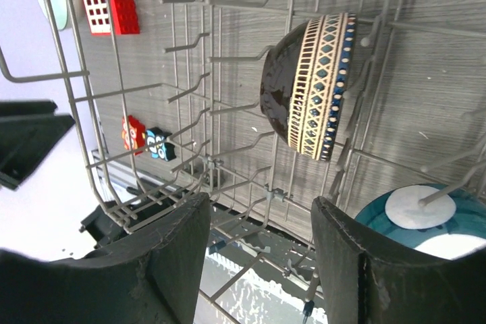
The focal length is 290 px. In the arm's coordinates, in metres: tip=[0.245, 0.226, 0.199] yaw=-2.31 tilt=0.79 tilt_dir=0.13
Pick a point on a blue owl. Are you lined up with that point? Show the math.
Blue owl: pixel (160, 151)
Spot straight below the gripper: (332, 155)
Error right in the image ≈ -0.359 m
Error up in the image ≈ -0.100 m
Image right, in the arm's axes = (cos(yaw), sin(yaw)) = (cos(-2.31), sin(-2.31)) = (-0.674, -0.739)
Image up, in the arm's axes = (-sin(yaw), cos(yaw)) = (0.739, -0.674)
Move = error right · image right + error up · image up = -0.359 · (-0.674, -0.739) + (-0.100) · (0.739, -0.674) = (0.168, 0.333) m
Goal = tip + move = (0.245, 0.226) + (0.168, 0.333) = (0.413, 0.559) m
Distance to move = √(0.168² + 0.333²) = 0.373 m
Lined up (within 0.02 m)? 0.373 ≥ 0.02, so no
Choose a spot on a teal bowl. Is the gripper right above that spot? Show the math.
Teal bowl: pixel (461, 227)
Spot straight below the gripper: (332, 155)
Error right in the image ≈ 0.086 m
Error up in the image ≈ -0.023 m
Image right, in the arm's axes = (cos(yaw), sin(yaw)) = (cos(-2.31), sin(-2.31)) = (-0.674, -0.739)
Image up, in the arm's axes = (-sin(yaw), cos(yaw)) = (0.739, -0.674)
Move = error right · image right + error up · image up = 0.086 · (-0.674, -0.739) + (-0.023) · (0.739, -0.674) = (-0.075, -0.048) m
Goal = tip + move = (0.245, 0.226) + (-0.075, -0.048) = (0.170, 0.178) m
Distance to move = √((-0.075)² + (-0.048)²) = 0.089 m
Lined up (within 0.02 m)? 0.089 ≥ 0.02, so no
